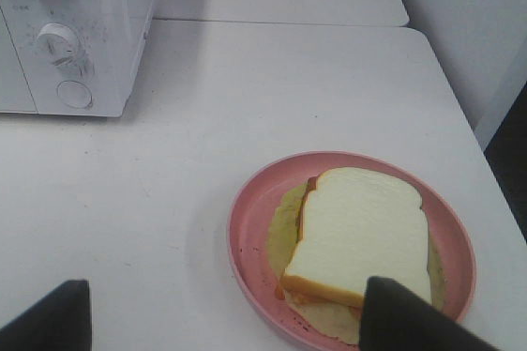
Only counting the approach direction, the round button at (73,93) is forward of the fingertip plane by 40 centimetres.
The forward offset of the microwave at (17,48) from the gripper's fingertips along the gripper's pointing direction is 38 centimetres.
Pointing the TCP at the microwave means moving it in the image up.
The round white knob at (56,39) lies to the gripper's left.
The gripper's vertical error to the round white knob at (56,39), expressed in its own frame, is 5 centimetres up.
